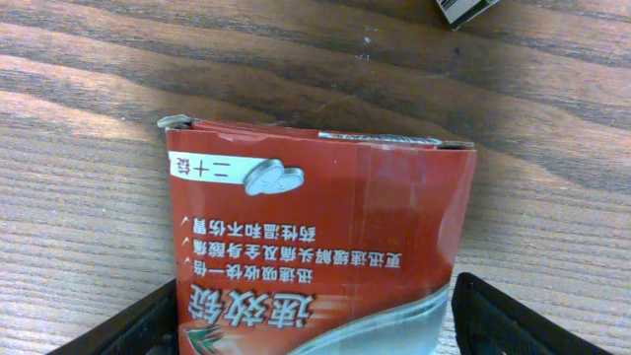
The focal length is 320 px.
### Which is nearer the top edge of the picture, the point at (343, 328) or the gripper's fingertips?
the gripper's fingertips

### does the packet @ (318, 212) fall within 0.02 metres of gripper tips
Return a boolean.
false

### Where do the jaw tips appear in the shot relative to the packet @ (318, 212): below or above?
below

